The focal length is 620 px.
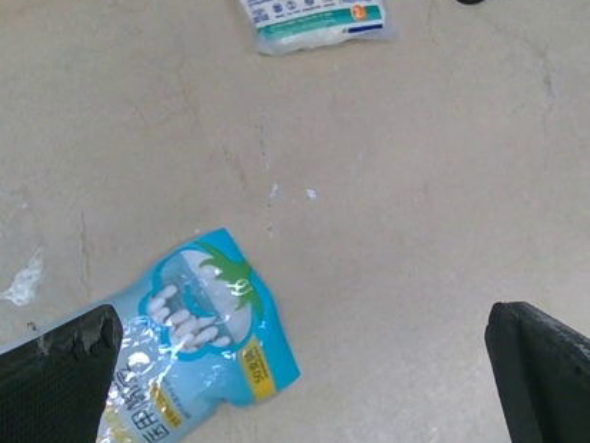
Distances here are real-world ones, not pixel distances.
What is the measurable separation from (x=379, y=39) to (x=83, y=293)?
0.226 metres

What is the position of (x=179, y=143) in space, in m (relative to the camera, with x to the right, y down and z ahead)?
(-0.063, -0.043, 0.343)

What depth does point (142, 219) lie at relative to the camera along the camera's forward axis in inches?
13.07

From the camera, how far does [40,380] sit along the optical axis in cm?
11.4

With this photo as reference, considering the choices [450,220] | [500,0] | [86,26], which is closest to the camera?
[86,26]

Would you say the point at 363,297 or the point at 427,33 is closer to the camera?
the point at 363,297

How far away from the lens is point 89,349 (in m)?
0.134

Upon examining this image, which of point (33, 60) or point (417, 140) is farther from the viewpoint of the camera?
point (417, 140)

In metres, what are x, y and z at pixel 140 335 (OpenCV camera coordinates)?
(-0.074, 0.055, 0.305)

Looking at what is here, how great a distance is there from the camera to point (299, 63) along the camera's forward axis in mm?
367

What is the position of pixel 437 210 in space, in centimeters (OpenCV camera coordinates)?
(8.8, -0.7, 37.1)

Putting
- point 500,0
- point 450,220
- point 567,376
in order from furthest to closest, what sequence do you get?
point 500,0
point 450,220
point 567,376

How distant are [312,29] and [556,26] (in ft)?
0.606

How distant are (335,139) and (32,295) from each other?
0.182 metres

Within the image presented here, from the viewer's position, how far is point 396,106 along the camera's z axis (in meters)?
0.376

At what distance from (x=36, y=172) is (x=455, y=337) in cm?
24.8

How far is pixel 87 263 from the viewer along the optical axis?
1.058 feet

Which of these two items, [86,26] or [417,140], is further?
[417,140]

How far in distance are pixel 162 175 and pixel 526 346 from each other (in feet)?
0.813

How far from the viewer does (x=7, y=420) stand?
0.339 ft

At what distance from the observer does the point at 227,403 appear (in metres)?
0.325

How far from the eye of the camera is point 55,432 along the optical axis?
0.119m

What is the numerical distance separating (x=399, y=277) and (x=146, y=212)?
14.7 cm
